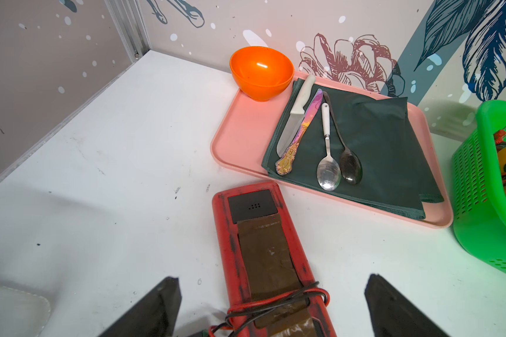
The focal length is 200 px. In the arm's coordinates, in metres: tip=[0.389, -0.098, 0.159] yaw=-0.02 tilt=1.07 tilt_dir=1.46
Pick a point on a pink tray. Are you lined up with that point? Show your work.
Pink tray: pixel (244, 133)
Spot straight below the gripper: (255, 298)
Gap right in the picture ≈ -0.026 m
Gap up in the picture ≈ 0.226 m
Picture right, in the arm's axes = (cos(yaw), sin(yaw)) = (cos(-0.02), sin(-0.02)) = (1.000, -0.020)
Picture up, in the arm's axes = (-sin(yaw), cos(yaw)) = (0.020, 1.000)
Move = gap right × picture right + gap up × picture up = -0.026 × (1.000, -0.020) + 0.226 × (0.020, 1.000) = (-0.021, 0.227) m
Goal = tip + move = (0.389, -0.098) + (-0.021, 0.227) = (0.368, 0.129) m
Distance to move = √((-0.021)² + 0.227²) = 0.228 m
Lined up (within 0.02 m)? 0.228 ≥ 0.02, so no
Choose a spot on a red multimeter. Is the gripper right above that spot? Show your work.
Red multimeter: pixel (240, 204)
Spot straight below the gripper: (255, 298)
Gap right in the picture ≈ -0.021 m
Gap up in the picture ≈ 0.088 m
Picture right, in the arm's axes = (cos(yaw), sin(yaw)) = (cos(-0.02), sin(-0.02)) = (1.000, -0.020)
Picture up, in the arm's axes = (-sin(yaw), cos(yaw)) = (0.020, 1.000)
Move = gap right × picture right + gap up × picture up = -0.021 × (1.000, -0.020) + 0.088 × (0.020, 1.000) = (-0.019, 0.088) m
Goal = tip + move = (0.389, -0.098) + (-0.019, 0.088) = (0.370, -0.010) m
Distance to move = √((-0.019)² + 0.088²) = 0.090 m
Lined up (within 0.02 m)? 0.090 ≥ 0.02, so no
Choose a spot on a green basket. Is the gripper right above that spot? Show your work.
Green basket: pixel (493, 233)
Spot straight below the gripper: (255, 298)
Gap right in the picture ≈ 0.282 m
Gap up in the picture ≈ 0.062 m
Picture right, in the arm's axes = (cos(yaw), sin(yaw)) = (cos(-0.02), sin(-0.02)) = (1.000, -0.020)
Picture up, in the arm's axes = (-sin(yaw), cos(yaw)) = (0.020, 1.000)
Move = gap right × picture right + gap up × picture up = 0.282 × (1.000, -0.020) + 0.062 × (0.020, 1.000) = (0.283, 0.056) m
Goal = tip + move = (0.389, -0.098) + (0.283, 0.056) = (0.672, -0.042) m
Distance to move = √(0.283² + 0.056²) = 0.288 m
Lined up (within 0.02 m)? 0.288 ≥ 0.02, so no
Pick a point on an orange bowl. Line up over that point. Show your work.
Orange bowl: pixel (262, 69)
Spot straight below the gripper: (255, 298)
Gap right in the picture ≈ -0.003 m
Gap up in the picture ≈ 0.353 m
Picture right, in the arm's axes = (cos(yaw), sin(yaw)) = (cos(-0.02), sin(-0.02)) = (1.000, -0.020)
Picture up, in the arm's axes = (-sin(yaw), cos(yaw)) = (0.020, 1.000)
Move = gap right × picture right + gap up × picture up = -0.003 × (1.000, -0.020) + 0.353 × (0.020, 1.000) = (0.004, 0.353) m
Goal = tip + move = (0.389, -0.098) + (0.004, 0.353) = (0.393, 0.255) m
Distance to move = √(0.004² + 0.353²) = 0.353 m
Already lined up (within 0.02 m)? 0.353 ≥ 0.02, so no
